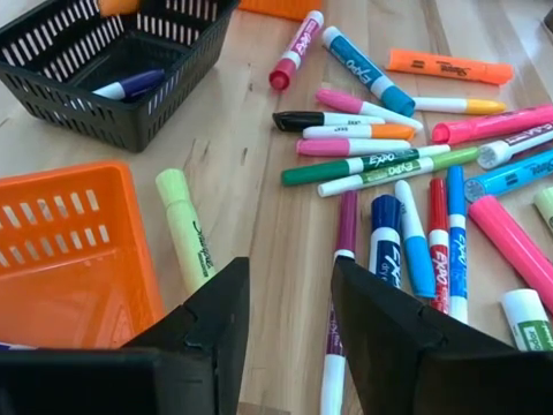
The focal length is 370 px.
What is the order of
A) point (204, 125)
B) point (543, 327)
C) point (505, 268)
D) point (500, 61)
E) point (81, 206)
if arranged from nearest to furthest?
point (81, 206) → point (543, 327) → point (505, 268) → point (204, 125) → point (500, 61)

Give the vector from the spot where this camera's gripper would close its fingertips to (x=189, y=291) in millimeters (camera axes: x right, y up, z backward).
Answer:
(-49, -22, -76)

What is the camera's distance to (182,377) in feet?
0.136

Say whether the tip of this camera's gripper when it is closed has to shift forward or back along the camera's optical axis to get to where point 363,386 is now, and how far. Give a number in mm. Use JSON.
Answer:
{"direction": "back", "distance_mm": 26}

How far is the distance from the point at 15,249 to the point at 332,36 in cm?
31.0

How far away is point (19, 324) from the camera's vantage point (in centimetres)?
17.1

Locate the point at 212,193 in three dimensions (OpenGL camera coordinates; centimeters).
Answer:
(-4.1, 0.9, -23.8)

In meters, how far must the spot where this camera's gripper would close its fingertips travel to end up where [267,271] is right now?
0.103

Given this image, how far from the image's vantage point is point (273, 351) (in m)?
0.185

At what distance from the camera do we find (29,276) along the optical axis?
18.5cm

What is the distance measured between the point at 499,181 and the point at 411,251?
0.095 metres

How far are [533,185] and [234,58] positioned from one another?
0.262 metres

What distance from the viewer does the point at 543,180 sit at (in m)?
0.292

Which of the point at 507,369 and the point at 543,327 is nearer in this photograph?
the point at 507,369

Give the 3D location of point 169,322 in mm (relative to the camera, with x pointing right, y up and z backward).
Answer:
(-19, -20, -66)

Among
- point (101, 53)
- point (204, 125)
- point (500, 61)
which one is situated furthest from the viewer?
point (500, 61)

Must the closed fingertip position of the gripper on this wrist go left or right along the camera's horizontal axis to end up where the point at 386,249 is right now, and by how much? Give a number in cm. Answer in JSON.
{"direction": "right", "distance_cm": 5.7}

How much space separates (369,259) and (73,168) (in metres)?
0.161

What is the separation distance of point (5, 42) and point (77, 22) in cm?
6.5

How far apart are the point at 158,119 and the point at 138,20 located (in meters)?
0.135

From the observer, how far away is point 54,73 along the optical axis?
261 mm

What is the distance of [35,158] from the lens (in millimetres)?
232

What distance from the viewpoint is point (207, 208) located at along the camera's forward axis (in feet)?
0.756

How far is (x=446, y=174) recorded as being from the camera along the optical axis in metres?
0.277

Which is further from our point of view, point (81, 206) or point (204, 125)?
point (204, 125)

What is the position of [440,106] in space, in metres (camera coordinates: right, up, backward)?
(0.138, 0.085, -0.321)

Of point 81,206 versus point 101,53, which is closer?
point 81,206
